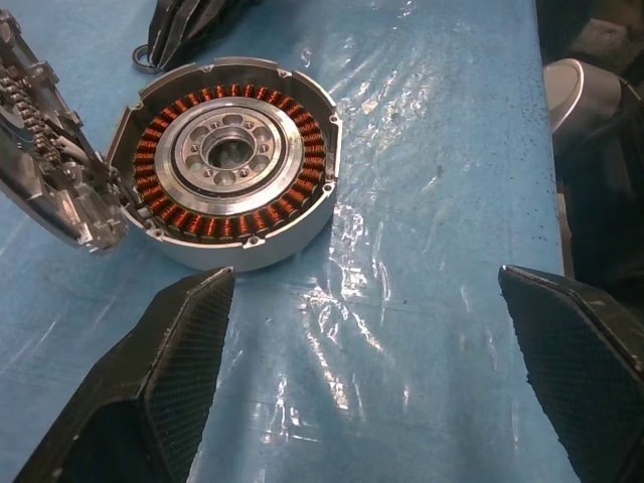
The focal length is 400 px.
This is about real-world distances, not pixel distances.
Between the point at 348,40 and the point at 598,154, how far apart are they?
20.9 cm

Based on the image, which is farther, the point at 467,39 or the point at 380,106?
the point at 467,39

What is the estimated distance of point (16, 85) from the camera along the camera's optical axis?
0.360ft

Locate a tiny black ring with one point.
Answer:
(139, 56)

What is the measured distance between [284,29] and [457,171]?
13.8 cm

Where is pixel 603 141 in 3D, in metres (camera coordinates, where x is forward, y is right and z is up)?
(0.296, 0.213, 0.079)

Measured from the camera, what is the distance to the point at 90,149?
133 millimetres

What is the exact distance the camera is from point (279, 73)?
6.69 inches

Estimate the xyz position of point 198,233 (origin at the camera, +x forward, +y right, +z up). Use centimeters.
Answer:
(14.4, -4.6, 0.4)

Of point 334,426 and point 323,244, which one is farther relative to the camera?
point 323,244

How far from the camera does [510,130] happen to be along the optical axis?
206 mm

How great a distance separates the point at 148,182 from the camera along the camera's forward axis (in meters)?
0.151

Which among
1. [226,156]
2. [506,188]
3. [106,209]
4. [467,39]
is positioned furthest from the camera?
[467,39]

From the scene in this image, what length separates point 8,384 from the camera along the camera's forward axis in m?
0.143

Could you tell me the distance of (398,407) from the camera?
0.475 ft

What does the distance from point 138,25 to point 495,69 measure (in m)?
0.215

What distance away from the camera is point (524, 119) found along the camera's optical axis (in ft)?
0.691

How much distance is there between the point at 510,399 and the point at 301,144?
0.128 metres
